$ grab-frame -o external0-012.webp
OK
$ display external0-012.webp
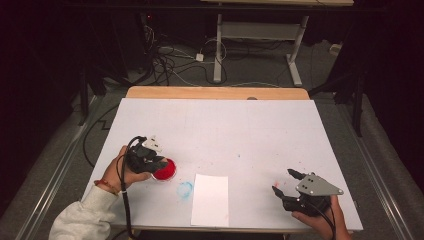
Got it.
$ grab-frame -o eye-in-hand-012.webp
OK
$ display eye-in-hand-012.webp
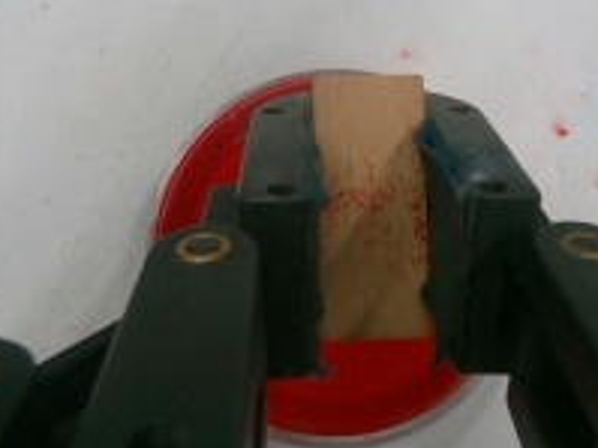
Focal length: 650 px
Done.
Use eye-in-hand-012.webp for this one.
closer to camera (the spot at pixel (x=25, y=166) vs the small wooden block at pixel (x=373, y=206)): the small wooden block at pixel (x=373, y=206)
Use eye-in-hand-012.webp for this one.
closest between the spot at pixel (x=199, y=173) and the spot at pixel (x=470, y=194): the spot at pixel (x=470, y=194)
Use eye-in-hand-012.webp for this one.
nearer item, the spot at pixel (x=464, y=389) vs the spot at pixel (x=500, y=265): the spot at pixel (x=500, y=265)
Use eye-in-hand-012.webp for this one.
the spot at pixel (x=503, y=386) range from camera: 143 millimeters
